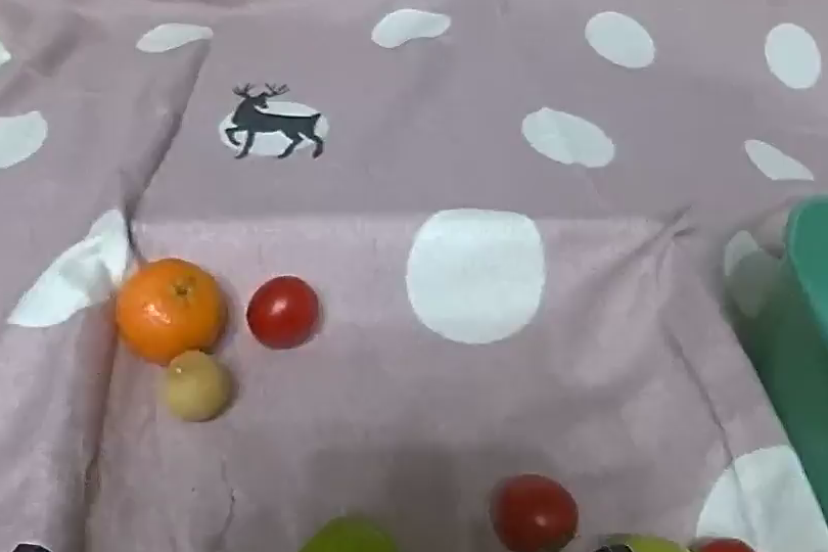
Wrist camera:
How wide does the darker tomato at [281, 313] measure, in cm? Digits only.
3.1
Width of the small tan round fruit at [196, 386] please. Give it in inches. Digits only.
1.0
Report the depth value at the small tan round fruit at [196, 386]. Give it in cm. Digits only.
23.2
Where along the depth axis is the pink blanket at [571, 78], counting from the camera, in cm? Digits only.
43.8
